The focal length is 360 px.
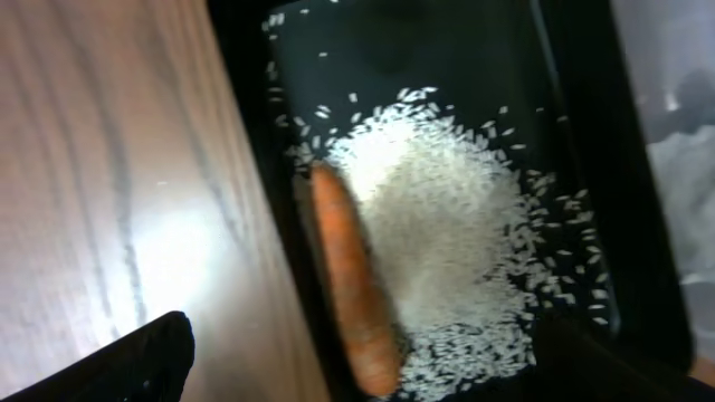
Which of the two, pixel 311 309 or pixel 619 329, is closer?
pixel 311 309

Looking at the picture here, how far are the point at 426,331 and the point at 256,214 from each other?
0.394ft

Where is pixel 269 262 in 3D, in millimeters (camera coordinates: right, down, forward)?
(-52, 35, 208)

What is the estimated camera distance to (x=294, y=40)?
0.666 feet

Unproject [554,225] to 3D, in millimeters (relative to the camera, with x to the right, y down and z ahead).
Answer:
(116, 14, 217)

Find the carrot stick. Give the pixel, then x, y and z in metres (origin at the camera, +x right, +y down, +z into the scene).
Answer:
(355, 302), at (-0.003, 0.052, 0.189)

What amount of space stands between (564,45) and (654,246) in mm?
117

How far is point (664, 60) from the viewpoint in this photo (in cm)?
21.7

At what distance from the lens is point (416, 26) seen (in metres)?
0.206

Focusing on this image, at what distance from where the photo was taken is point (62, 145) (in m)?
0.197

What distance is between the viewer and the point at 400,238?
0.689 ft

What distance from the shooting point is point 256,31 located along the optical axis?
0.202m

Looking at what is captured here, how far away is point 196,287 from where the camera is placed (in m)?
0.206

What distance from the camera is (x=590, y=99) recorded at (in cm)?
19.5

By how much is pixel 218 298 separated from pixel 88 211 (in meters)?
0.086

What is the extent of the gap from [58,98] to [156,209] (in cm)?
8.0

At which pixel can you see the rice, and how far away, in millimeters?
[447, 246], 212 millimeters
